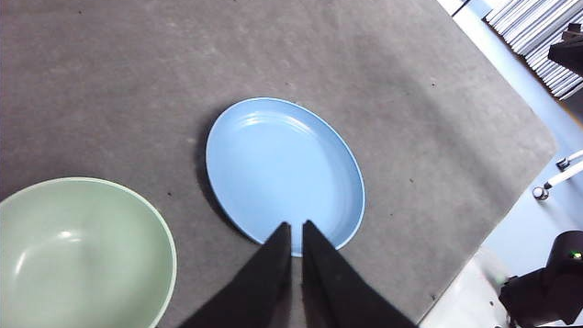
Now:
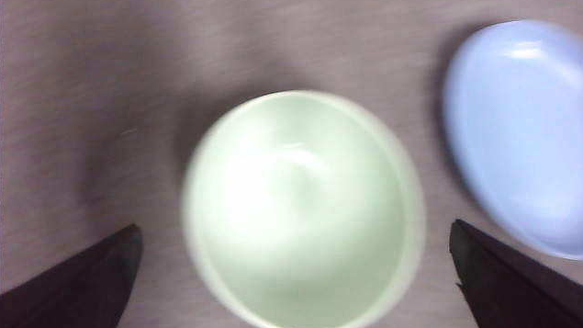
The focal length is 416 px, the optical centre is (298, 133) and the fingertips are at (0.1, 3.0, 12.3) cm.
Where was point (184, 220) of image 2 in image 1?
out of view
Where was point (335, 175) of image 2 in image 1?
[108, 243]
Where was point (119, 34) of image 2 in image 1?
out of view
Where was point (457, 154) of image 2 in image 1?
[221, 206]
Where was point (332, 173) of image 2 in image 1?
[105, 242]
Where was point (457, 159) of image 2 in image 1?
[223, 209]
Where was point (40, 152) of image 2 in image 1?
out of view
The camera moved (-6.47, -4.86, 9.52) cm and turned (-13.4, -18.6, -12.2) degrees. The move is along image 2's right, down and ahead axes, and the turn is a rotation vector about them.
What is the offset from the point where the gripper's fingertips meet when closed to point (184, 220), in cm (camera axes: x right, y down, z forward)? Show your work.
Same point in image 1: out of view, so can't triangulate
Depth ≈ 27.2 cm
Right of the camera = (x − centre x) × depth ÷ focal length = (184 − 298) × 27.2 ÷ 416 = -7.5 cm
Down from the camera = (y − centre y) × depth ÷ focal length = (220 − 133) × 27.2 ÷ 416 = 5.7 cm
Offset = (right, down, depth) − fingertips = (-7.5, 5.7, 27.2) − (0.1, 3.0, 12.3) = (-7.6, 2.7, 14.9) cm
Would closing now pinch that exact spot? no
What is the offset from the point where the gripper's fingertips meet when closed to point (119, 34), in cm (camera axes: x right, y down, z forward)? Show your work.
Same point in image 1: out of view, so can't triangulate
Depth ≈ 28.8 cm
Right of the camera ≈ -12.2 cm
Down from the camera ≈ -6.8 cm
Offset = (right, down, depth) − fingertips = (-12.2, -6.8, 28.8) − (0.1, 3.0, 12.3) = (-12.3, -9.8, 16.5) cm
Would closing now pinch that exact spot? no
